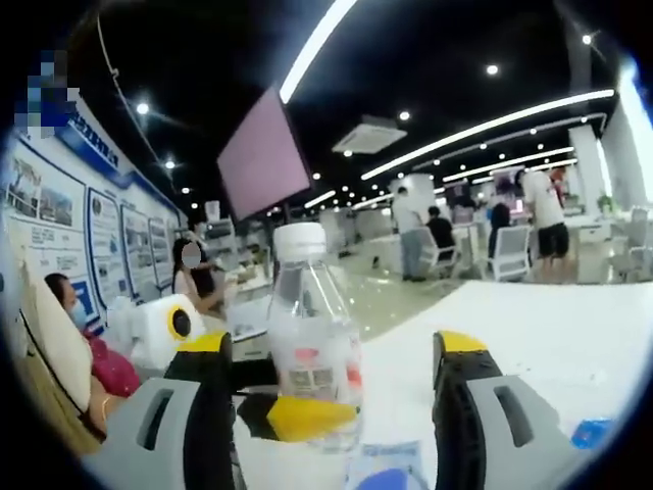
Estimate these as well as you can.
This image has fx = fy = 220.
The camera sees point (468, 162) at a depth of 472.0 centimetres.
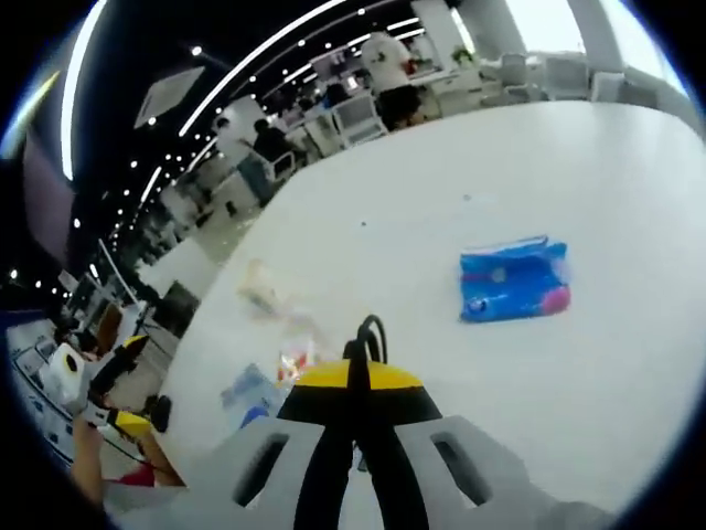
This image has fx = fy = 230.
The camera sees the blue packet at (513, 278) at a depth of 21.2 centimetres.
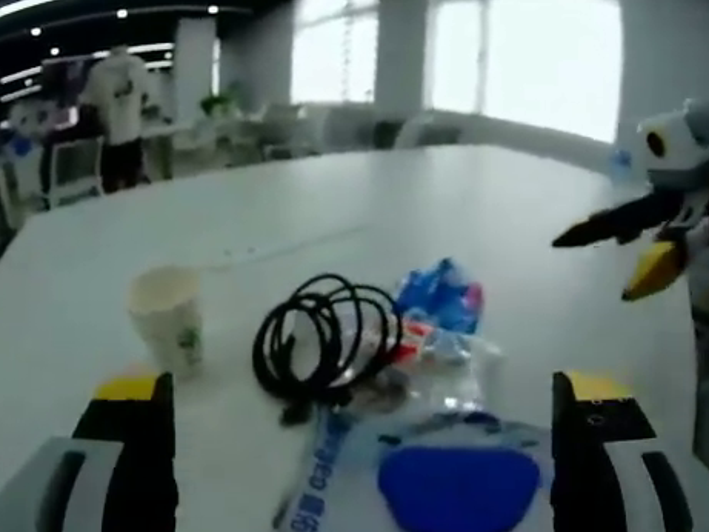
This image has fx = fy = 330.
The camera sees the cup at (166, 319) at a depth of 21.1 centimetres.
